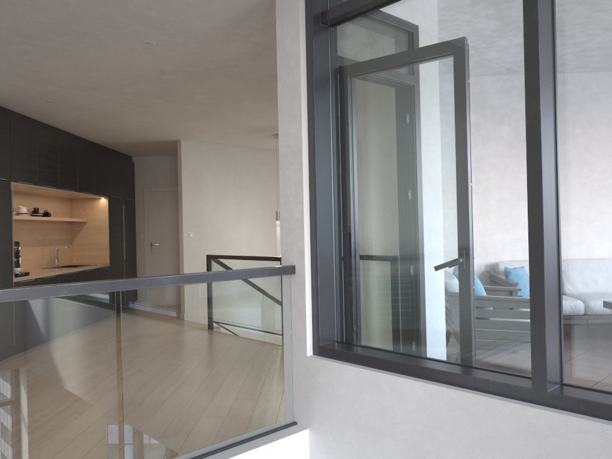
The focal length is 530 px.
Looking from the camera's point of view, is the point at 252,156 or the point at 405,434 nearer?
the point at 405,434

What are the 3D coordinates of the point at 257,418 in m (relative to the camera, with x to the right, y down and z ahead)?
(-0.26, 1.00, 2.82)

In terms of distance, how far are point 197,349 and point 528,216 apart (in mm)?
1611

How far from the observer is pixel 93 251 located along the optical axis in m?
8.35

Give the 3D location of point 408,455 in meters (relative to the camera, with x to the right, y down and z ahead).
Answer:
(0.47, 1.04, 2.44)

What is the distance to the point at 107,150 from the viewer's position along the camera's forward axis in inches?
334

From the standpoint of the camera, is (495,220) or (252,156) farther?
(252,156)

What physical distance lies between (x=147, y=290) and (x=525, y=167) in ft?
5.65

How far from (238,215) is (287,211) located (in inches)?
224

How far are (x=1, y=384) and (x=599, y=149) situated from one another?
241 centimetres

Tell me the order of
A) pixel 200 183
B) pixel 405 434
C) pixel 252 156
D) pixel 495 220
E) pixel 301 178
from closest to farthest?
1. pixel 495 220
2. pixel 405 434
3. pixel 301 178
4. pixel 200 183
5. pixel 252 156

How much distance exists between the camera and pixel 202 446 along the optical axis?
2.58m

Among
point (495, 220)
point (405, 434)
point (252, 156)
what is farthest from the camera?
point (252, 156)

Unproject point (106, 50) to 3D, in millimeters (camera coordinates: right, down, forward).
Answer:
(-1522, -1363, 4035)

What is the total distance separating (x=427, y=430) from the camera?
7.76 feet

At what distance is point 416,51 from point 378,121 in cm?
39

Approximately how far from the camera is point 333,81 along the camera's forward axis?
117 inches

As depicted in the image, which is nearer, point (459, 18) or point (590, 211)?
point (590, 211)

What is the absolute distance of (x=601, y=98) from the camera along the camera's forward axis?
6.51ft

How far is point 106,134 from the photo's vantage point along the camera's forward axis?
741 cm

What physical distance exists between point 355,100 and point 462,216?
90cm

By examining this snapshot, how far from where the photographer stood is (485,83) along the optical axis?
2.32m

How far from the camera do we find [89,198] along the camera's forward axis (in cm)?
835
